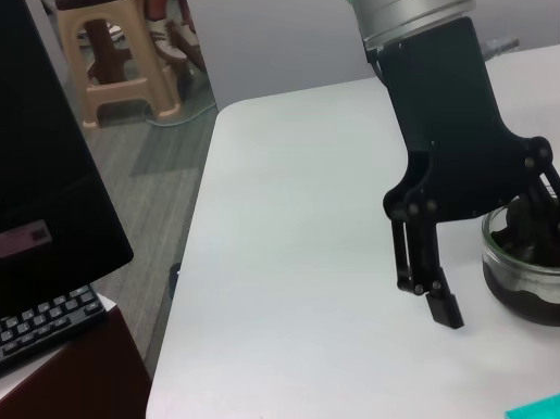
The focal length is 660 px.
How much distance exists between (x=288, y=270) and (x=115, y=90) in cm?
197.3

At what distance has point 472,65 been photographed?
284 millimetres

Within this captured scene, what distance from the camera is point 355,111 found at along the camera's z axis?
23.83 inches

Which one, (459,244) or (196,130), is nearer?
(459,244)

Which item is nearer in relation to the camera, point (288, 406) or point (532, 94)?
point (288, 406)

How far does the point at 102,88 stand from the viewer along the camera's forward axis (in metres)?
2.295

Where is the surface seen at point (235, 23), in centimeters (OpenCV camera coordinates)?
(-4.9, -20.7, 73.8)

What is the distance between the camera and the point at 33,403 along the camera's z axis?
0.706m

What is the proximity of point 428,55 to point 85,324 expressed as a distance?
55.5cm

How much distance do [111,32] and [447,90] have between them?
2.235 meters

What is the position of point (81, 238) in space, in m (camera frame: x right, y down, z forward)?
(-0.189, 0.027, 0.626)

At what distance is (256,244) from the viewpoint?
0.474m

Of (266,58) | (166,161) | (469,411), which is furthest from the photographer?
(166,161)

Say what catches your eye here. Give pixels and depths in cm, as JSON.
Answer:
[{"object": "keyboard", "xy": [7, 340], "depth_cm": 71.4}]

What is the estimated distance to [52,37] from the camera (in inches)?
108.10

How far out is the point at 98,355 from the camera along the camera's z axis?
0.751 meters

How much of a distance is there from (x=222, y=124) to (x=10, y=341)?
1.101ft

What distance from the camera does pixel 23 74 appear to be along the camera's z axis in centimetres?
50.8
